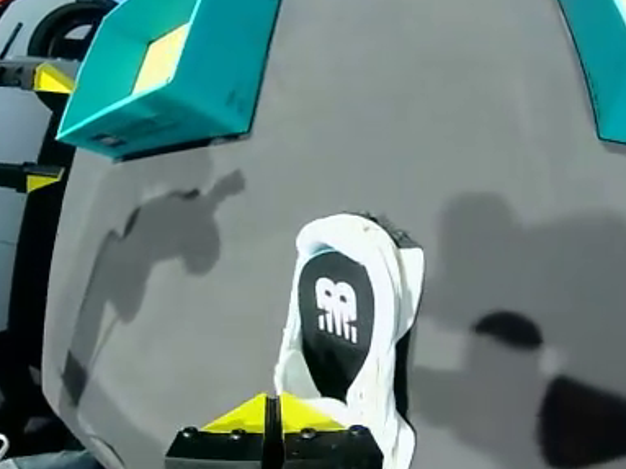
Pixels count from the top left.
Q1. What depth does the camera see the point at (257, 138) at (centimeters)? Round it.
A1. 43 centimeters

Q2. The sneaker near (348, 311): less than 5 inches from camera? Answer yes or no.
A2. no

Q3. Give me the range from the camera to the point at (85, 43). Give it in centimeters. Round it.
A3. 203 centimeters

